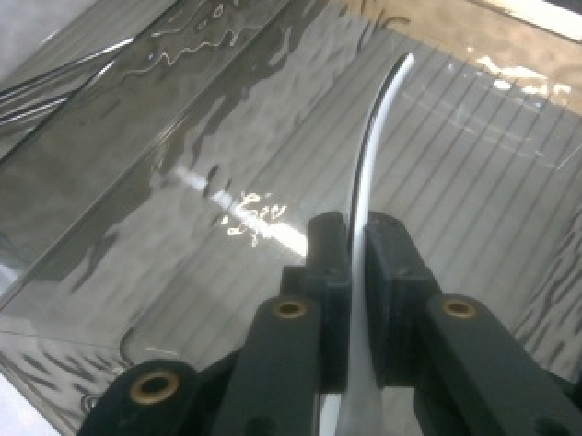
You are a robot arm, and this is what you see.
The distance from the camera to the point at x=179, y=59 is 0.191 m.
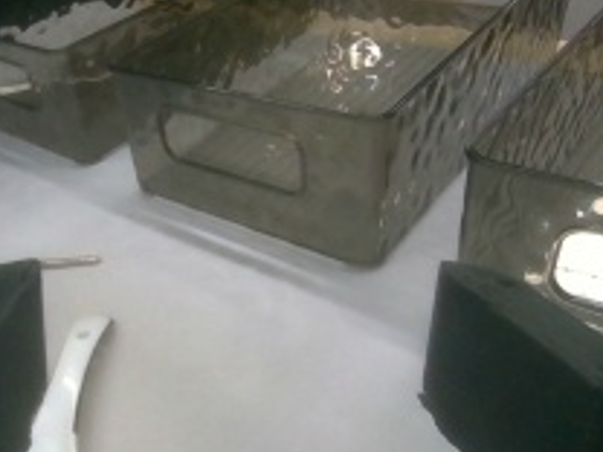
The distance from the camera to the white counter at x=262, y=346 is 0.262 m.
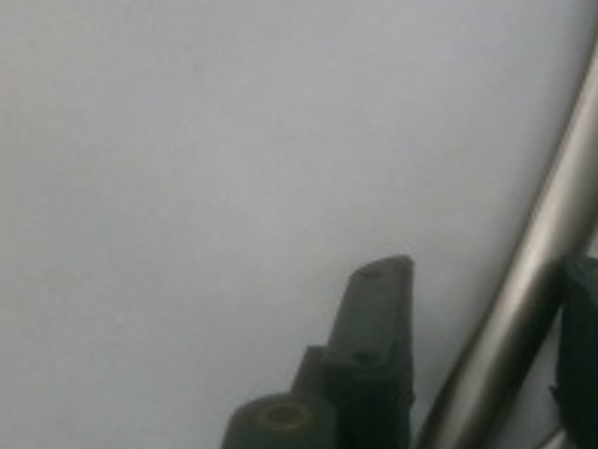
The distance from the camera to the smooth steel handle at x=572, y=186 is 0.096 m.
